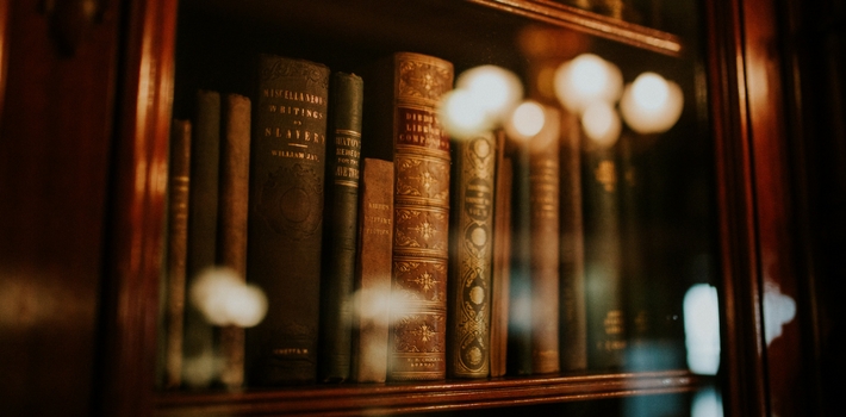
### Estimate, in the real 3D scene, the distance from the antique book near (286, 217) to the point at (365, 280). Tell me briefly.
~7 centimeters

### Distance, the point at (435, 129) to the point at (25, 42)? Tell me briefly.
Somewhere around 27 centimeters.

### If I'm looking through this camera, how far away is the antique book near (286, 217)? Tell me briefly.
I'd say 57 centimeters.

### The point at (365, 280) is it farther from camera than the point at (13, 277)?
yep

### Relative to the camera, is the point at (435, 129) farther off than the point at (25, 42)?
yep

